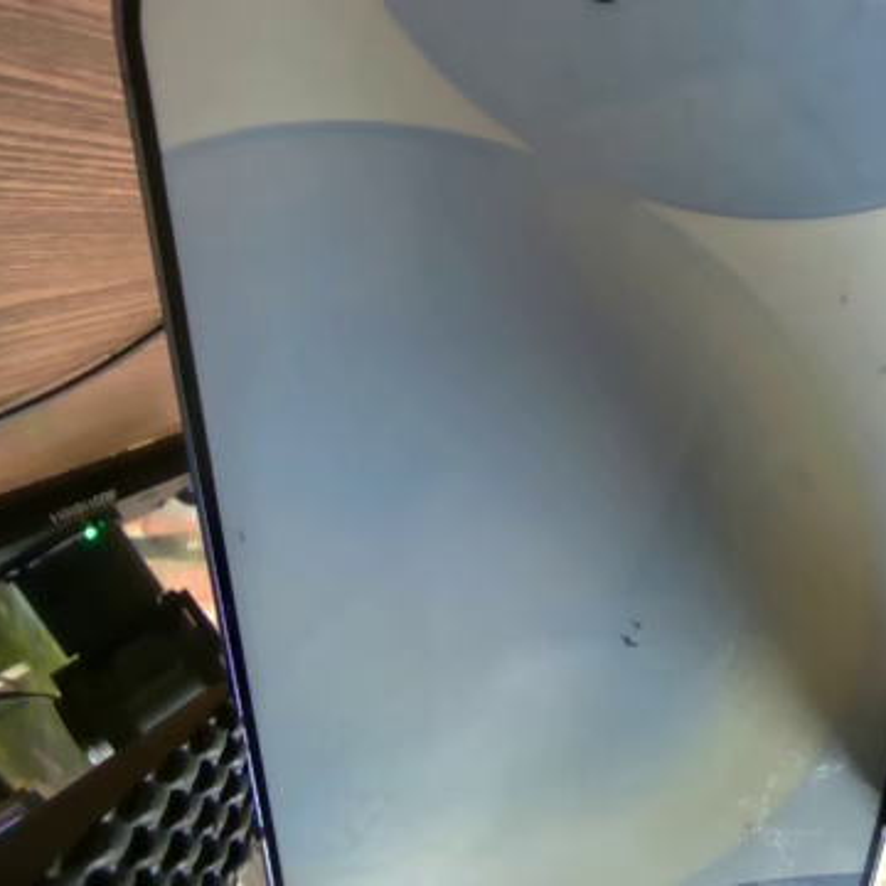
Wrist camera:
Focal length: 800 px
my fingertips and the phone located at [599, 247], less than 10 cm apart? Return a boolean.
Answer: true
